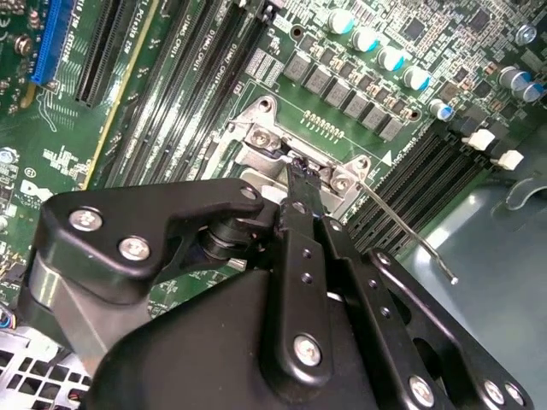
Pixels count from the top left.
**Question:** the camera and the surface at (208,148) less than 8 cm apart? (Y/N)
**Answer:** N.

**Question:** the camera and the surface at (539,94) less than 30 cm apart? (Y/N)
**Answer:** Y.

**Question:** the camera and the surface at (60,384) less than 53 cm apart? (Y/N)
**Answer:** Y.

**Question:** the camera and the surface at (426,135) less than 20 cm apart? (Y/N)
**Answer:** Y.

**Question:** the camera and the surface at (26,374) less than 12 cm apart? (Y/N)
**Answer:** N.

**Question:** the camera and the surface at (23,70) less than 5 cm apart? (Y/N)
**Answer:** N.

